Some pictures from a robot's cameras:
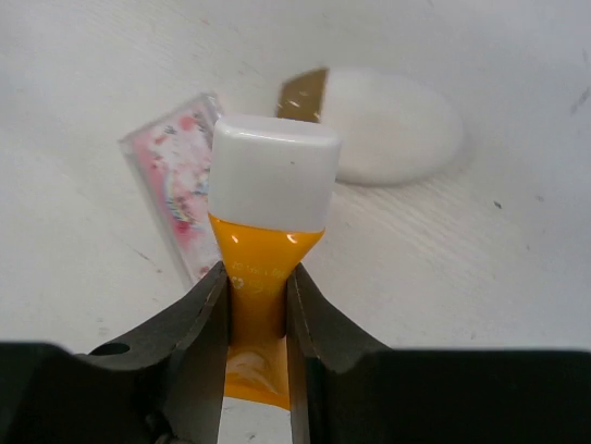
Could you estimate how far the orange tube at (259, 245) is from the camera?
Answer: Approx. 11.9 centimeters.
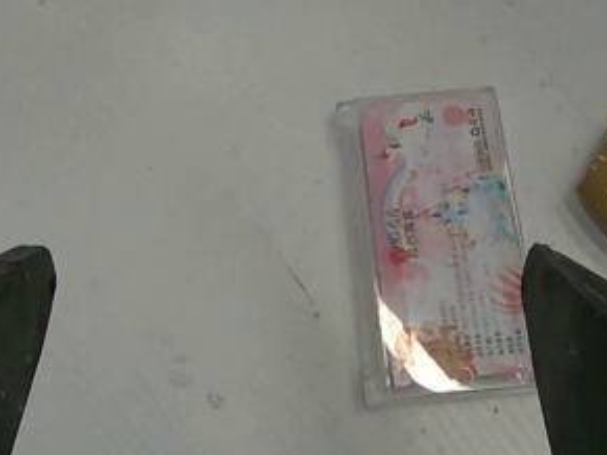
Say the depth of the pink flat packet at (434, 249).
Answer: Approx. 29.8 centimeters.
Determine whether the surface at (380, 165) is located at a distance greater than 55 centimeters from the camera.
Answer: No.
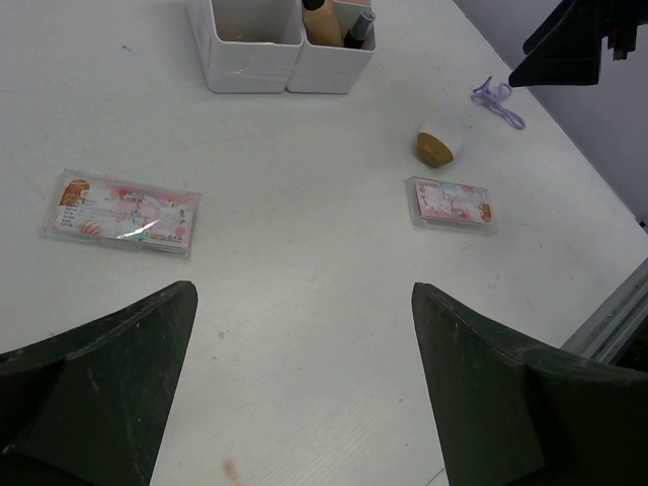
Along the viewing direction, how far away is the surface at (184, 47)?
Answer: Approx. 45.7 centimeters.
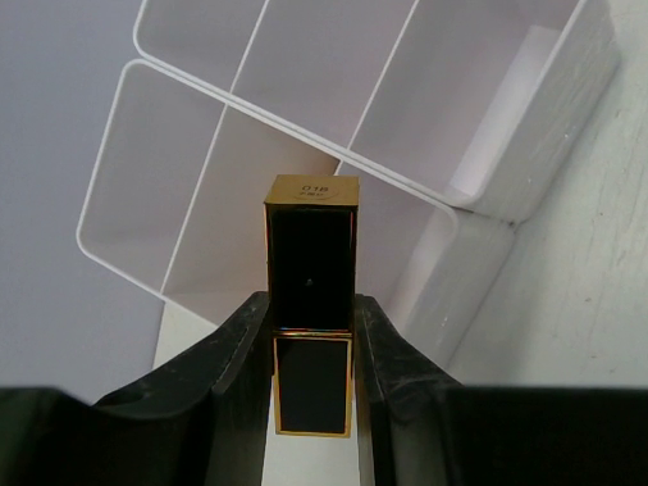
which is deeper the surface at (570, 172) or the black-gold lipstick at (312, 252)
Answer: The surface at (570, 172).
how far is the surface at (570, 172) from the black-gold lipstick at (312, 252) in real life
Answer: Approx. 16.0 centimeters.
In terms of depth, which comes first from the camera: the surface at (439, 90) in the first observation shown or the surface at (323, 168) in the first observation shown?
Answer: The surface at (323, 168) in the first observation shown.
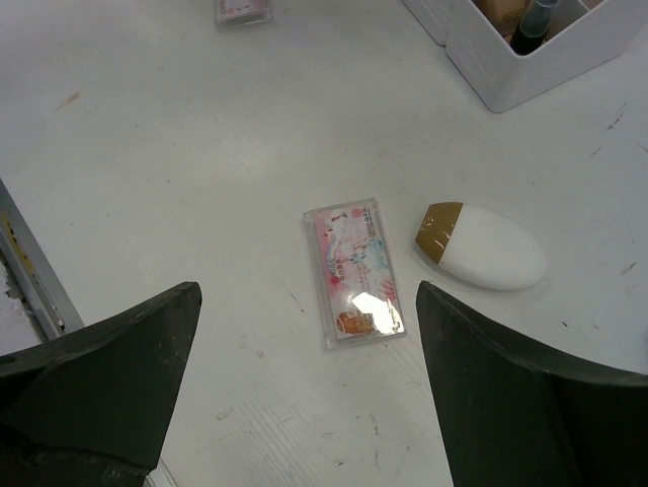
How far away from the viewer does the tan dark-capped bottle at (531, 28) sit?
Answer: Approx. 29.3 centimeters.
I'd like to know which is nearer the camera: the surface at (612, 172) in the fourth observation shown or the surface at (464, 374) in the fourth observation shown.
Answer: The surface at (612, 172) in the fourth observation shown.
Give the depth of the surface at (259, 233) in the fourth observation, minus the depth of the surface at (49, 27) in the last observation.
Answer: -21.9 centimeters.
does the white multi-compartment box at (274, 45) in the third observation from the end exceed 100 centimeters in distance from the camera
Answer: No.
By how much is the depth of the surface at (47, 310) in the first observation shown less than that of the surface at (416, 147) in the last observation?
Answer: 8.9 centimeters.
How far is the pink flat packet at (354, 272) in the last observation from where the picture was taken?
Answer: Approx. 31.6 centimeters.
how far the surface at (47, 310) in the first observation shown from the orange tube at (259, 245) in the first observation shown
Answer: Approx. 22.4 centimeters.
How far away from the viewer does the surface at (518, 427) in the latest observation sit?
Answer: Approx. 7.5 centimeters.
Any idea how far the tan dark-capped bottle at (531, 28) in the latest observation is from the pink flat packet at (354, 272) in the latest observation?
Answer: Approx. 22.6 centimeters.
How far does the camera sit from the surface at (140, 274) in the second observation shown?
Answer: Approx. 31.8 centimeters.
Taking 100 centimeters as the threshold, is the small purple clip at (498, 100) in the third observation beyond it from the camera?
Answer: No.
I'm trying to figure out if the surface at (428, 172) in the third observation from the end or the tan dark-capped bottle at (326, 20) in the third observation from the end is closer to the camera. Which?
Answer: The tan dark-capped bottle at (326, 20) in the third observation from the end.
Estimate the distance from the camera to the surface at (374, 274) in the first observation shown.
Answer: Approx. 24.7 centimeters.
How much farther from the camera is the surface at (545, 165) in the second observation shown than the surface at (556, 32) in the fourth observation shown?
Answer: 8.7 centimeters.
